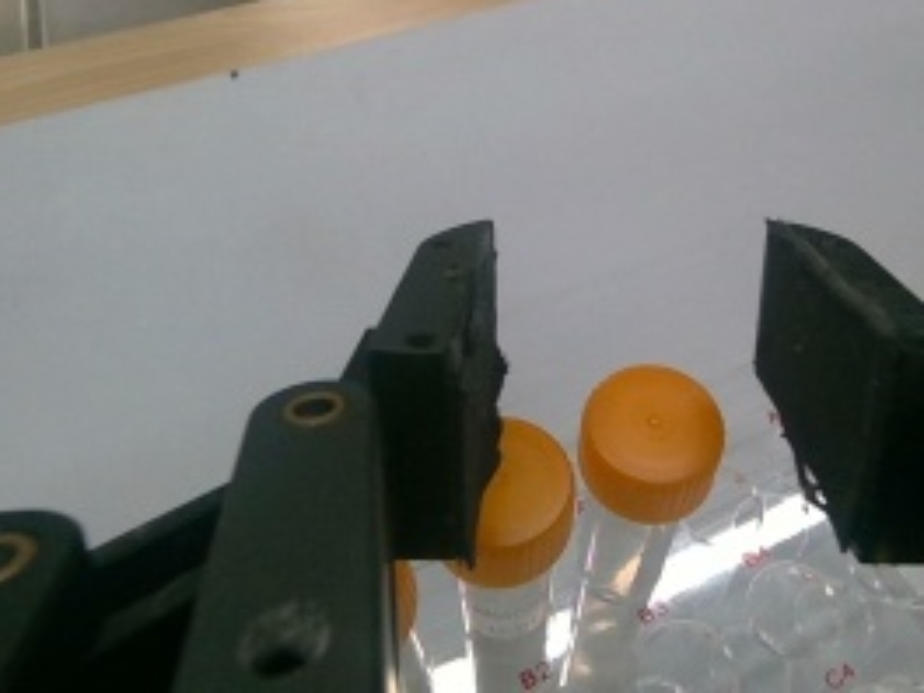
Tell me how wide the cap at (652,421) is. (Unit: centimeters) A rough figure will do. 2
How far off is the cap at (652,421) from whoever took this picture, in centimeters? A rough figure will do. 11
